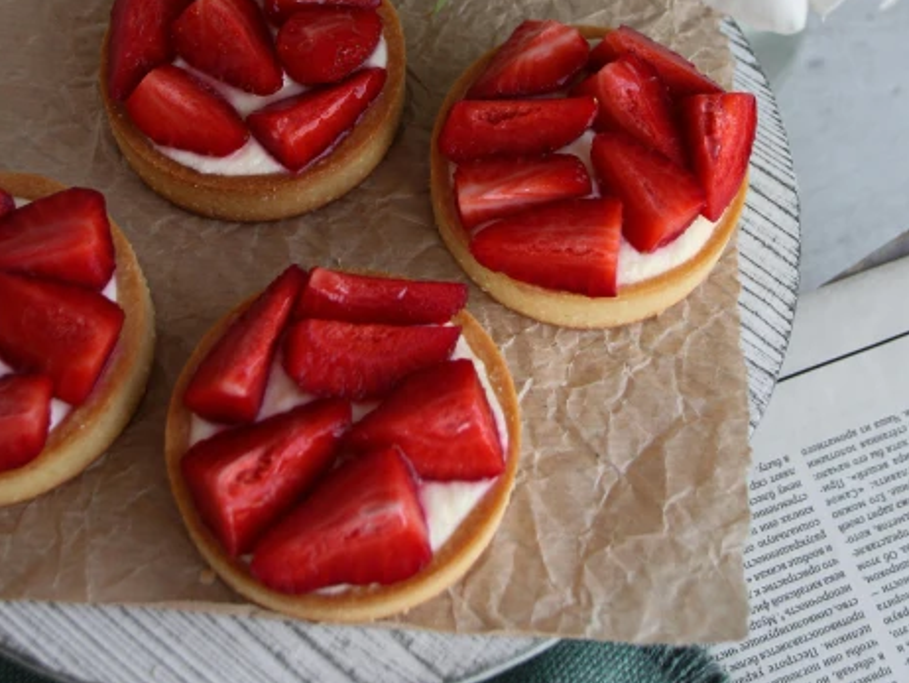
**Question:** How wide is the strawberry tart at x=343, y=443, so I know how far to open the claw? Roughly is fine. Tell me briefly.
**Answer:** It measures about 9 cm.

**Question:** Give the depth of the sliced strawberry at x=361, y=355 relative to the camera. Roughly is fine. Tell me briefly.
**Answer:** 49 cm, roughly.

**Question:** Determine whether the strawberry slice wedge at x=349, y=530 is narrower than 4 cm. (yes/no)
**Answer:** yes

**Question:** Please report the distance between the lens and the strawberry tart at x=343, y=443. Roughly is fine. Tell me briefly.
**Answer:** Roughly 48 cm.

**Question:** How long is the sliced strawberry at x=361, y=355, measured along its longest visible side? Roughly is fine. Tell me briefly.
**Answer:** I make the sliced strawberry at x=361, y=355 about 4 cm.

